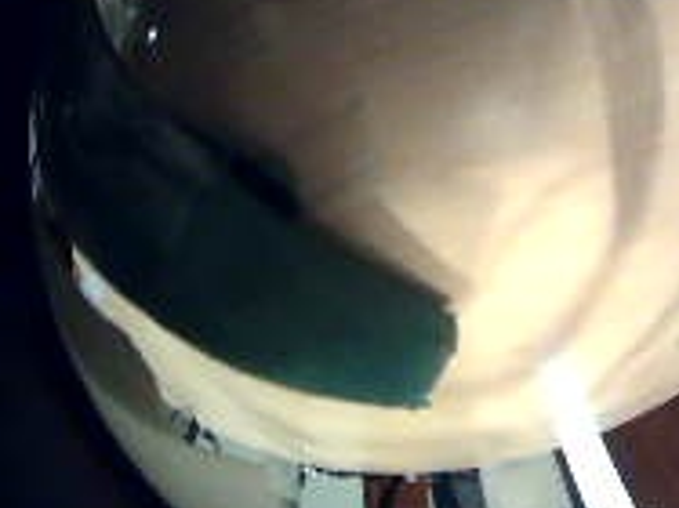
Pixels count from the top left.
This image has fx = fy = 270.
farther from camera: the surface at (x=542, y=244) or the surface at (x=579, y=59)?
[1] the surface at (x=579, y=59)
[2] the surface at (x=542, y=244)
[2] the surface at (x=542, y=244)
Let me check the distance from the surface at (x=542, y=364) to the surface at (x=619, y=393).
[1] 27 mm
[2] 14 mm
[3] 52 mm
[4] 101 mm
[4] 101 mm
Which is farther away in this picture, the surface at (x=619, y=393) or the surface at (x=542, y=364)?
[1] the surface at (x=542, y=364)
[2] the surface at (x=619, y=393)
[2] the surface at (x=619, y=393)
